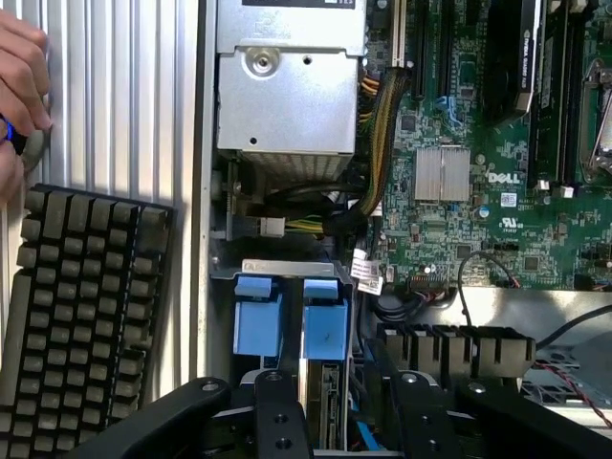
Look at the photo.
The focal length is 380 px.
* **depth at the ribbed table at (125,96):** 34.2 centimeters.
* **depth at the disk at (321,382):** 19.2 centimeters.
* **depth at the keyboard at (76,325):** 31.7 centimeters.
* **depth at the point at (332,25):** 16.7 centimeters.
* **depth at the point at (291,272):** 18.3 centimeters.
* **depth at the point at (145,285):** 31.0 centimeters.
